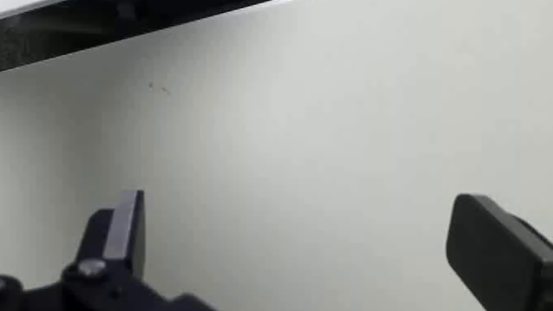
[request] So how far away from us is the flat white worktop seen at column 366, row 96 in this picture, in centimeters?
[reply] 40.3 cm
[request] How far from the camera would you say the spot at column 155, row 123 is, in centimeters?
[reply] 42.5 cm
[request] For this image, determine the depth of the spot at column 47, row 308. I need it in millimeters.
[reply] 107 mm
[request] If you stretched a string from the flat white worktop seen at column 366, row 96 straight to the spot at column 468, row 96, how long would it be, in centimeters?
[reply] 6.4 cm
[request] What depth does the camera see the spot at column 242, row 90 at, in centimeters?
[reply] 41.3 cm
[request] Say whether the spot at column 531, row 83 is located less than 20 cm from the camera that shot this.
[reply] No
